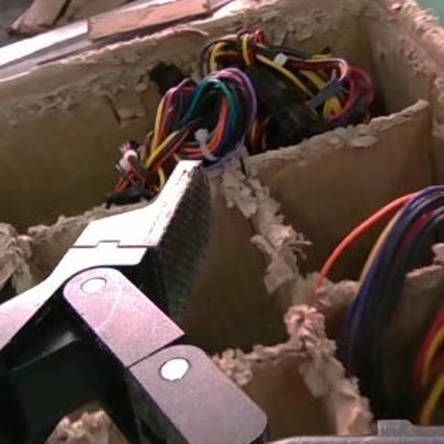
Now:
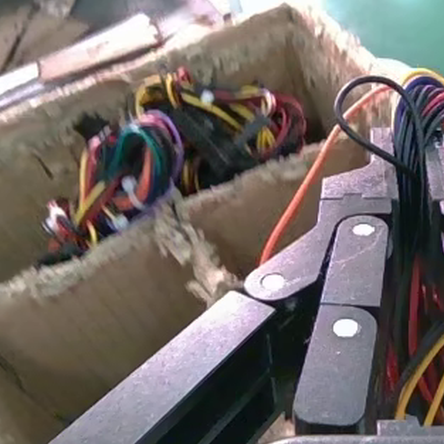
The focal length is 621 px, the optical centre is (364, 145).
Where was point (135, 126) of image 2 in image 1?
[214, 78]
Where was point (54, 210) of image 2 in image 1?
[128, 152]
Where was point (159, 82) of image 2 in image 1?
[235, 39]
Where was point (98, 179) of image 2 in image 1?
[172, 126]
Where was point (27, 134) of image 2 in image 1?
[102, 76]
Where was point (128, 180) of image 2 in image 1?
[201, 131]
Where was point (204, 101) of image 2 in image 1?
[277, 63]
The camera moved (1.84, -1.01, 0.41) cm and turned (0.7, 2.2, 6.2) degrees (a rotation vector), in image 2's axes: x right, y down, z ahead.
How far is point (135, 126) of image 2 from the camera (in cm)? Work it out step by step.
Same point in image 1: (214, 78)
Lens distortion: small
Without the rotation = (214, 78) rotated by (-0.7, -2.2, -6.2) degrees = (183, 103)
Shift in x = 183 - 135 = 48 px
Pixels from centre = 183 - 364 = -181 px
Depth = (focal length * move right - pixels from centre * move ahead) / shift = (621 * 1.84 - (-181) * 0.41) / 48 = (1142.64 - (-74.21)) / 48 = 1216.85 / 48 = 25.4 cm
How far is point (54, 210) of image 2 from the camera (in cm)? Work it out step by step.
Same point in image 1: (128, 152)
Lens distortion: small
Without the rotation = (128, 152) rotated by (-0.7, -2.2, -6.2) degrees = (103, 187)
Shift in x = 103 - 54 = 49 px
Pixels from centre = 103 - 364 = -261 px
Depth = (focal length * move right - pixels from centre * move ahead) / shift = (621 * 1.84 - (-261) * 0.41) / 49 = (1142.64 - (-107.01)) / 49 = 1249.65 / 49 = 25.5 cm
